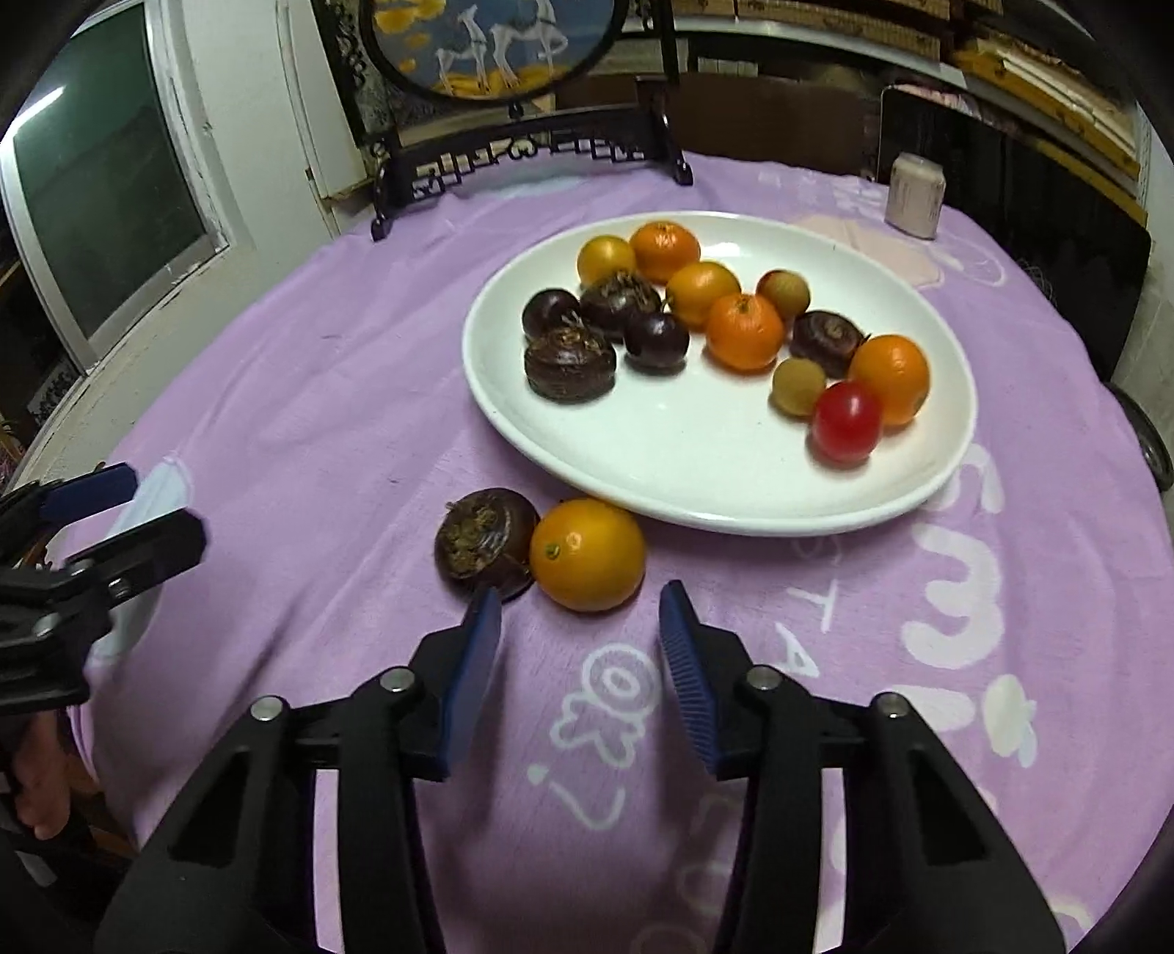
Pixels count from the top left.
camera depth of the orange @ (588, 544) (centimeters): 12.8
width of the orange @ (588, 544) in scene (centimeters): 3.5
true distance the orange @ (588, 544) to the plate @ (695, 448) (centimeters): 7.4
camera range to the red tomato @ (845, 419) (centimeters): 14.9
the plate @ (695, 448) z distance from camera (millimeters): 179
